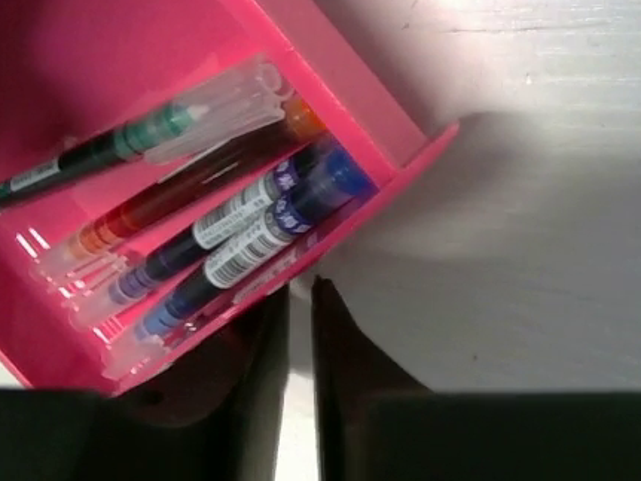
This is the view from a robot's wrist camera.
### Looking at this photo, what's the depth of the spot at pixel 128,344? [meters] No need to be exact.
Somewhere near 0.19 metres.

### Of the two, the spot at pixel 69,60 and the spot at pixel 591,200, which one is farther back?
I'd go with the spot at pixel 69,60.

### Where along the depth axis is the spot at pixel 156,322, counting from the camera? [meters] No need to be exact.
Roughly 0.17 metres.

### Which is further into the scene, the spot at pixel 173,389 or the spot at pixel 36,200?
That would be the spot at pixel 36,200.

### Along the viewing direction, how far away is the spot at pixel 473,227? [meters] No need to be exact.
The depth is 0.13 metres.

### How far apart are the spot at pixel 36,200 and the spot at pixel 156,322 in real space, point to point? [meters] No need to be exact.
Around 0.05 metres, point to point.

